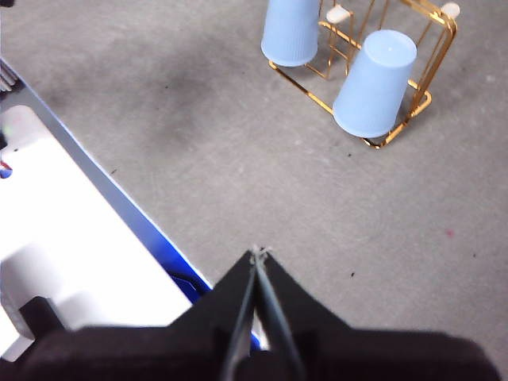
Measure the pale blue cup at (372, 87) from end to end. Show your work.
Real size ≈ 12.6 cm
Edges: (356, 136), (391, 30)
Size in the image = √((391 - 356)² + (136 - 30)²) = 112 px
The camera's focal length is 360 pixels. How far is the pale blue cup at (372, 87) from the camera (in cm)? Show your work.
Depth = focal length · real size / size in the image = 360 · 12.6 / 112 = 40.5 cm
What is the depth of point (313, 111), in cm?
53.0
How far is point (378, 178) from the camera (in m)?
0.481
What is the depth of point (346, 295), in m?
0.421
